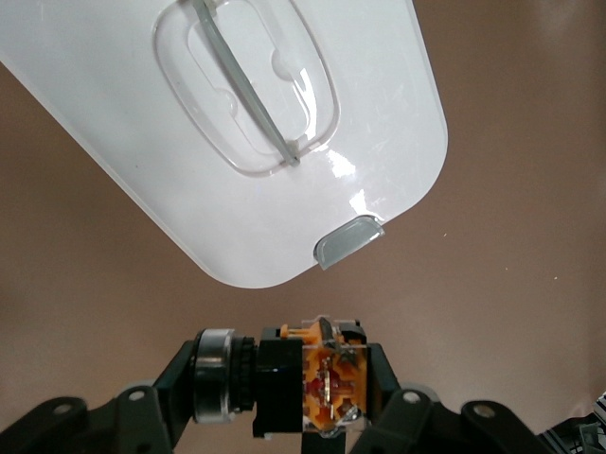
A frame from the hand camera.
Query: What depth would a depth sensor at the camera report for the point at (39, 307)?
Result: ~45.0 cm
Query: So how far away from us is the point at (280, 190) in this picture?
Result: ~28.8 cm
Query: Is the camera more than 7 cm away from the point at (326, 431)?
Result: yes
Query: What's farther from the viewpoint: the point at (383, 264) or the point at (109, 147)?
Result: the point at (383, 264)
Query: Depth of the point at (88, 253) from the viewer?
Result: ~43.0 cm
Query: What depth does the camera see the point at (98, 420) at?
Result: ~10.7 cm
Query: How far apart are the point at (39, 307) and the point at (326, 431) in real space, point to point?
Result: ~46.3 cm
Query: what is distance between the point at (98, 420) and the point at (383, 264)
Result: ~48.3 cm
